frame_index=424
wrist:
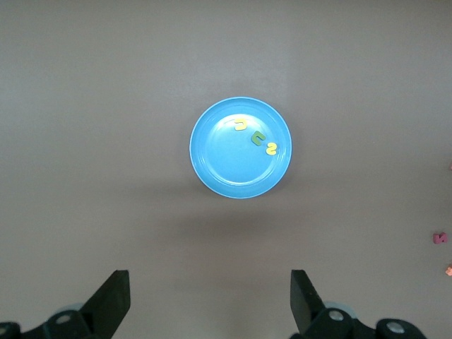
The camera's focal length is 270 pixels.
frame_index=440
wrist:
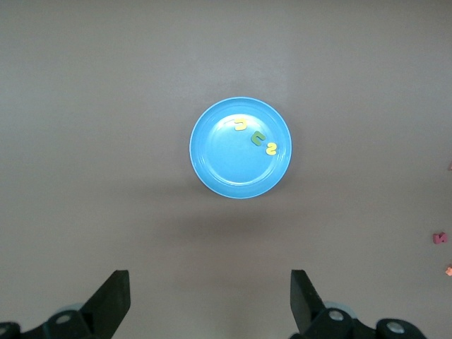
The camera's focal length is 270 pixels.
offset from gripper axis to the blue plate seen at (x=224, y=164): Right: 0 centimetres / up: 4 centimetres.
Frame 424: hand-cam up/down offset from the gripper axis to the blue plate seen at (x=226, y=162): Up: 5 centimetres.
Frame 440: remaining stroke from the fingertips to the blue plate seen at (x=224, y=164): 39 centimetres.
